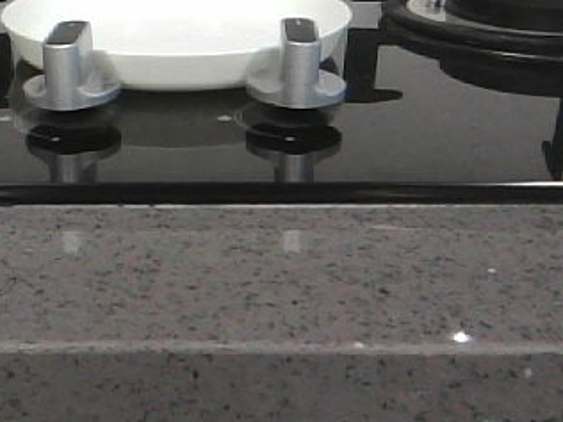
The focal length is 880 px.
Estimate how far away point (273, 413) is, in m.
0.239
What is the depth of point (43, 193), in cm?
31.3
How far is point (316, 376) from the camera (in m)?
0.234
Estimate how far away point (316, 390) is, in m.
0.236
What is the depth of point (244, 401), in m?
0.238
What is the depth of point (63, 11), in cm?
52.0
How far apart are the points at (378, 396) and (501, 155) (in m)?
0.680
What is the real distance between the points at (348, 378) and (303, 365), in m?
0.013
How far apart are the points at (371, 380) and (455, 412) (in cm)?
2.6
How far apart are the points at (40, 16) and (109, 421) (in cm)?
31.4
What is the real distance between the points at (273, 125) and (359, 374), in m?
0.147
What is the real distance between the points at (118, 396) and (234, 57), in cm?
19.3
